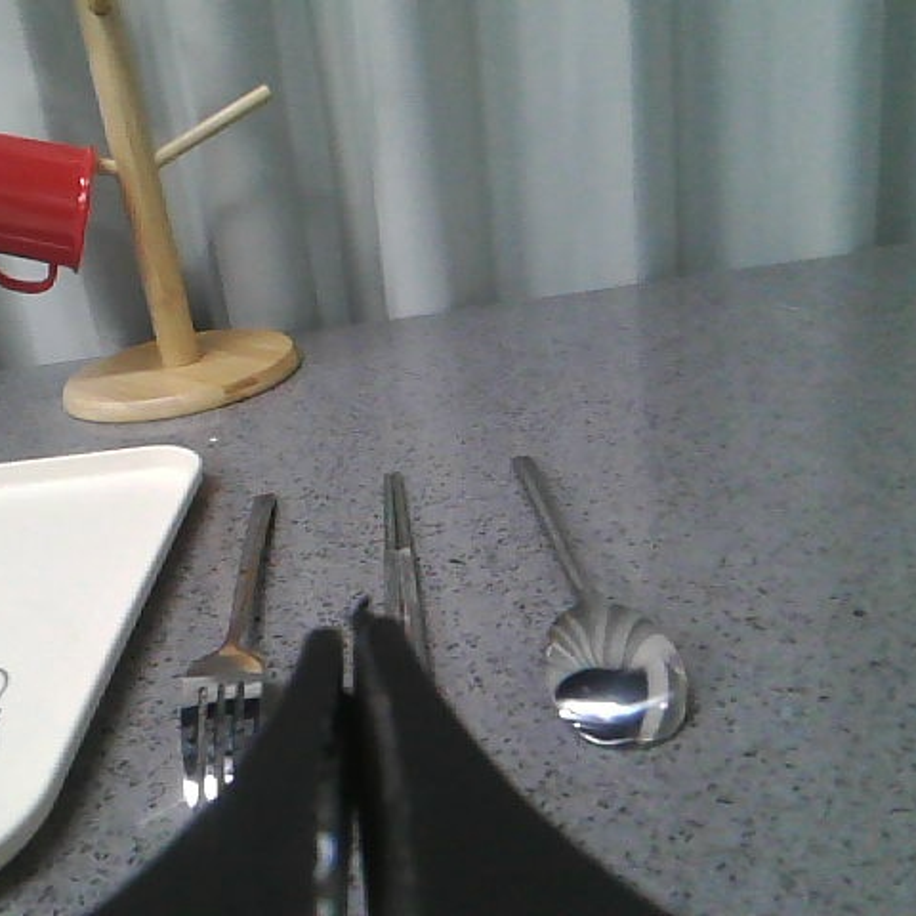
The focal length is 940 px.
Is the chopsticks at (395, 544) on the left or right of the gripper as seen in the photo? For the chopsticks at (395, 544), it's right.
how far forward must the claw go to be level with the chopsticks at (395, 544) Roughly 22.2 centimeters.
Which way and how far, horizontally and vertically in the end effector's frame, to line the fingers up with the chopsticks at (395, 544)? It's 1.8 centimeters right and 9.3 centimeters down in the gripper's frame.
